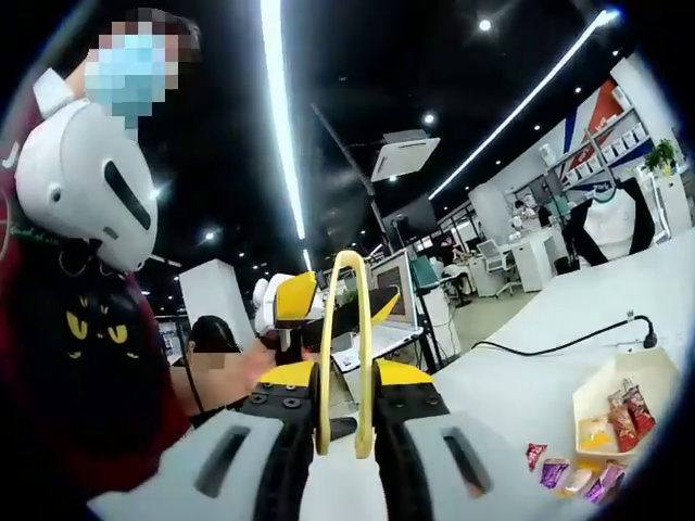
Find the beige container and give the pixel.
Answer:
[643,375]

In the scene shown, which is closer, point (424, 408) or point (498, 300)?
point (424, 408)

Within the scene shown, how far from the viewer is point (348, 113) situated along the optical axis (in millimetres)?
2304

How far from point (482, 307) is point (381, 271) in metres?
3.108

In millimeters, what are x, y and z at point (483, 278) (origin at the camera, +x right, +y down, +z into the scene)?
(2427, 339, 3447)

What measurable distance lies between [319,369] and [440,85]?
316.0 cm

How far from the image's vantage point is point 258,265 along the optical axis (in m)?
5.727

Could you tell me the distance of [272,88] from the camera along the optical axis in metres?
1.324

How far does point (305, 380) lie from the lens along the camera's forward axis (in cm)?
8.1

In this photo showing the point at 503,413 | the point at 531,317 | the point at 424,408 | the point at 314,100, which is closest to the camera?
the point at 424,408

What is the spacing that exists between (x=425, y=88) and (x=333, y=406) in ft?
12.136

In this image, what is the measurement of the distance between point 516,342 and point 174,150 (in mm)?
3175

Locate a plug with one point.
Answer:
[649,341]

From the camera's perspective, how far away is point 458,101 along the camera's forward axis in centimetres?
234.0

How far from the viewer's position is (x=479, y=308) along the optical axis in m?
3.110

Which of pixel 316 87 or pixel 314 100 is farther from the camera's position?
pixel 314 100

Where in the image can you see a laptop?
[396,288]

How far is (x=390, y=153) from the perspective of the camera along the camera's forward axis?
273.2 centimetres

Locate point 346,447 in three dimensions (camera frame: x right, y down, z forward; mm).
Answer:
(5, 371, 336)

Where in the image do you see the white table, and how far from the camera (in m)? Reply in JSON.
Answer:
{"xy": [521, 380], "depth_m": 0.300}

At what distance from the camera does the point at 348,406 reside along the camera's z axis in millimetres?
1853
